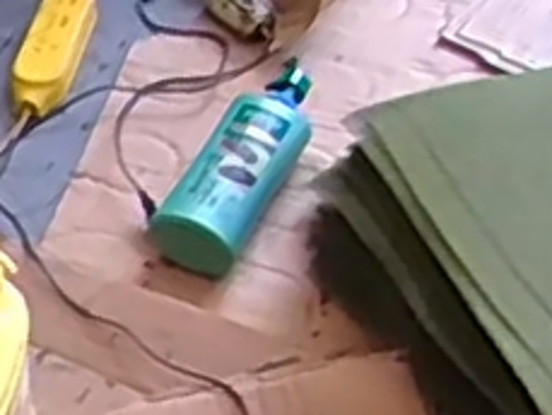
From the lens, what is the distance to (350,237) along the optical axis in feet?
4.043

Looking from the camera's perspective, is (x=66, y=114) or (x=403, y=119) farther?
(x=66, y=114)

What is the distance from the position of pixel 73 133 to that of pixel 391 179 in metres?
0.374

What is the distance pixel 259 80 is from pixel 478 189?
1.263 feet

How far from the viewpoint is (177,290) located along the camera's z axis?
1236mm

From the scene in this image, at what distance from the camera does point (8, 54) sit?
1478mm

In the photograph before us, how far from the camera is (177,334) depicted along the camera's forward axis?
46.73 inches

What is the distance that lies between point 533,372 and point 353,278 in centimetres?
23.9

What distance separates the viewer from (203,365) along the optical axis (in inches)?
46.16

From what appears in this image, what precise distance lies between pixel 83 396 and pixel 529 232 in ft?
1.273

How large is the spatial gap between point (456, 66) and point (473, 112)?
35.3 cm

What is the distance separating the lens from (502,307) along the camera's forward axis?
107.3cm

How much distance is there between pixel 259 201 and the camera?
1.280 metres

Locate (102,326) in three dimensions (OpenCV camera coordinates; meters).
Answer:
(-0.149, 0.102, 1.192)

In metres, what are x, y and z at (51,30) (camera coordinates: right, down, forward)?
(-0.238, -0.188, 1.466)

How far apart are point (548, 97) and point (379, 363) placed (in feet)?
0.871

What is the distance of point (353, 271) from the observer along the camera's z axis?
1227mm

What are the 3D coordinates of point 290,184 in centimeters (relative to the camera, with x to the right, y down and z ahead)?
(1.3, -2.2, 134.5)

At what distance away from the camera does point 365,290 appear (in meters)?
1.210
